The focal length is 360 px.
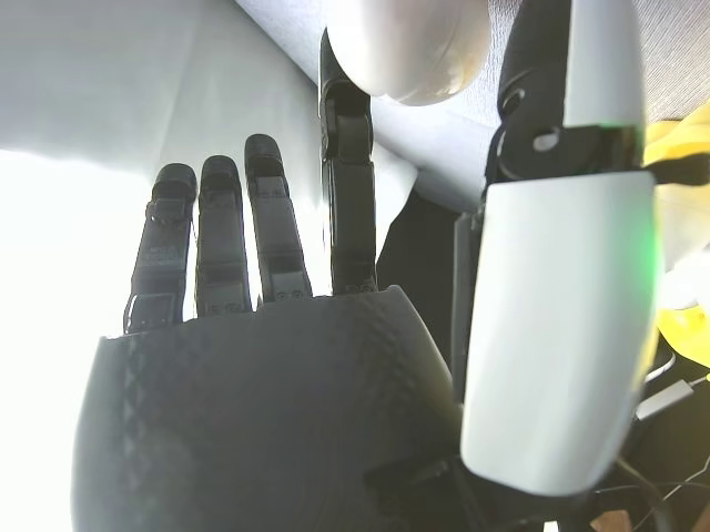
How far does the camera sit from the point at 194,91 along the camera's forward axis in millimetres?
262

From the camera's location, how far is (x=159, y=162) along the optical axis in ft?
0.84

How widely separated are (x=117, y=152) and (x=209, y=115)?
76mm

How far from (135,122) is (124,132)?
1.1 centimetres

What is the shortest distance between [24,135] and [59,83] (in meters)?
0.04

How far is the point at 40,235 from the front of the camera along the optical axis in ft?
0.71

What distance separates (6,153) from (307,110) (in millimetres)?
241

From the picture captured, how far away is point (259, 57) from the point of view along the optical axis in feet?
0.96

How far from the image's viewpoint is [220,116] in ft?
0.93

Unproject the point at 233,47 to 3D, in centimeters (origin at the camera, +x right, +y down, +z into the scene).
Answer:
(-9.9, -19.2, 27.5)

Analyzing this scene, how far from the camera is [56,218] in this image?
22.0 centimetres

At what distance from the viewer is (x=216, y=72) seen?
0.887 feet

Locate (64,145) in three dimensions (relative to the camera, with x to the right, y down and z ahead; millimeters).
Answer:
(-184, -88, 211)

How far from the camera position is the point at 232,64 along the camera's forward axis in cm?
27.8

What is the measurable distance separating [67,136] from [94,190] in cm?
3.6

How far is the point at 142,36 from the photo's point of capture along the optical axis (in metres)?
0.23

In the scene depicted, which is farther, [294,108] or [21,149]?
[294,108]

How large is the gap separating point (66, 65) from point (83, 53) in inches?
0.53

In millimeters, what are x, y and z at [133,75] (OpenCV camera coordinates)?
(-150, -141, 228)
